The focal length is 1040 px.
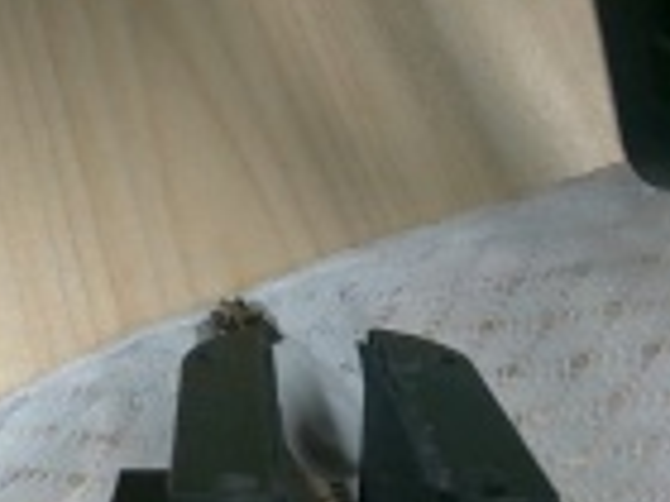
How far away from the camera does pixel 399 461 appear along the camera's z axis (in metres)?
0.086

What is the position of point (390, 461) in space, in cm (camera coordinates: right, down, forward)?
(0.5, 1.8, 8.9)

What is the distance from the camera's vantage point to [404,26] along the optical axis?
15.2cm

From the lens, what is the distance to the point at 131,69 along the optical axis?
0.490 ft

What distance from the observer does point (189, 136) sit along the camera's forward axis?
0.145 m

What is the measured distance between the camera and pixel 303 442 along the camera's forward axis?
10.6 cm

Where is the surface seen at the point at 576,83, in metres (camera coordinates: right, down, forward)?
(0.032, -0.022, 0.147)

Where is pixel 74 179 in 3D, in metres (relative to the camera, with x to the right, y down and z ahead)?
(-0.036, -0.010, 0.142)

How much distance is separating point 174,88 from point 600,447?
0.078 metres

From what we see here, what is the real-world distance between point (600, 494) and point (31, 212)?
83mm

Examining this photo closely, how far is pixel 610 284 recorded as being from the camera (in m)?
0.113

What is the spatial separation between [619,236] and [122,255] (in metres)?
0.063

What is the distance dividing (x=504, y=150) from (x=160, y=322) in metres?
0.051

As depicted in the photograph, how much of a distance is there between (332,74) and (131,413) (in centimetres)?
6.2

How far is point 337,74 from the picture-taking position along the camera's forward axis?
149 millimetres

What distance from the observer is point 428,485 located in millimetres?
77

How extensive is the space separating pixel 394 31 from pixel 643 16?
57 mm

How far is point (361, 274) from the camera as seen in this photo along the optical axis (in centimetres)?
11.7
